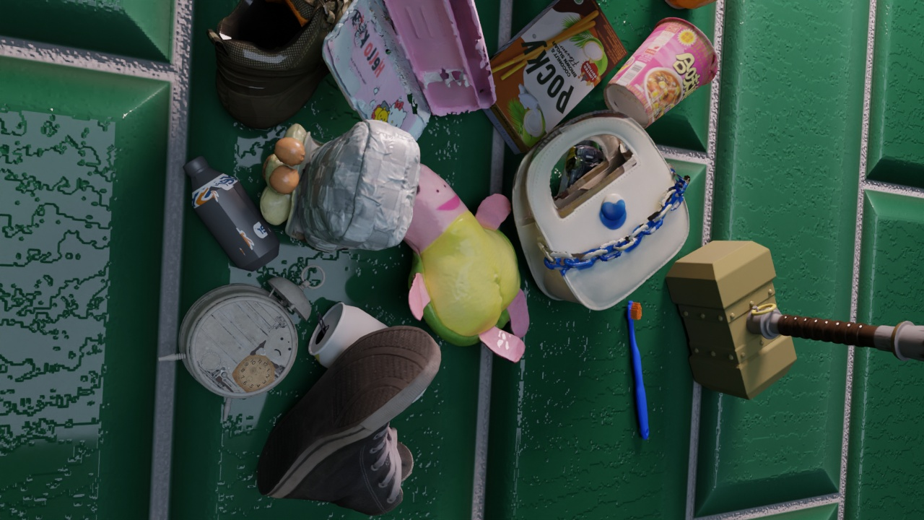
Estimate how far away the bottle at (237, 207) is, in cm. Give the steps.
Opposite edges: (192, 159), (264, 265)
Actual span parallel to the image plane ≈ 11.6 cm
Apparent span = √((264 − 192)² + (265 − 159)²) = 128 px
Focal length ≈ 660 px
Depth = focal length × actual span ÷ apparent span = 660 × 11.6 ÷ 128 = 59.8 cm
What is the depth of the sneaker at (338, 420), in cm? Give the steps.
Opposite edges: (395, 325), (345, 508)
Actual span parallel to the image plane ≈ 17.2 cm
Apparent span = √((395 − 345)² + (508 − 325)²) = 190 px
Depth = focal length × actual span ÷ apparent span = 660 × 17.2 ÷ 190 = 59.7 cm
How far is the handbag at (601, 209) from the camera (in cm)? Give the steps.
Opposite edges: (527, 266), (663, 155)
Actual span parallel to the image plane ≈ 19.2 cm
Apparent span = √((663 − 527)² + (266 − 155)²) = 176 px
Depth = focal length × actual span ÷ apparent span = 660 × 19.2 ÷ 176 = 72.0 cm
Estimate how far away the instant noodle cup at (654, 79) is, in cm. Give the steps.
Opposite edges: (702, 31), (629, 117)
Actual span parallel to the image plane ≈ 13.5 cm
Apparent span = √((702 − 629)² + (117 − 31)²) = 113 px
Depth = focal length × actual span ÷ apparent span = 660 × 13.5 ÷ 113 = 78.8 cm
